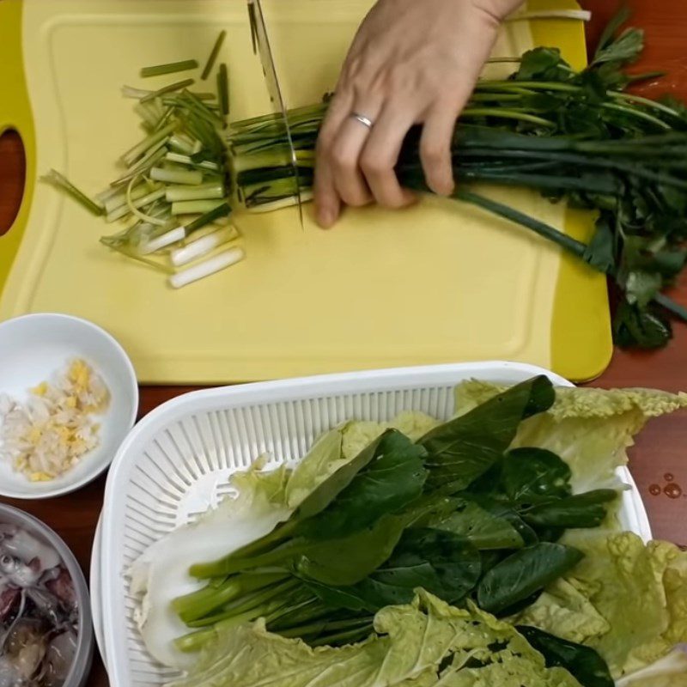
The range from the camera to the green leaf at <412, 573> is 75.0 centimetres.
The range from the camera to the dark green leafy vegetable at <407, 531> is 75.9 centimetres.
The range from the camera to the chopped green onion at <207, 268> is 95.1 centimetres.
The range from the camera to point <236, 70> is 101.8 centimetres.
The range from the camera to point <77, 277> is 96.2 centimetres.
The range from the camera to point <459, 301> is 93.6 centimetres.
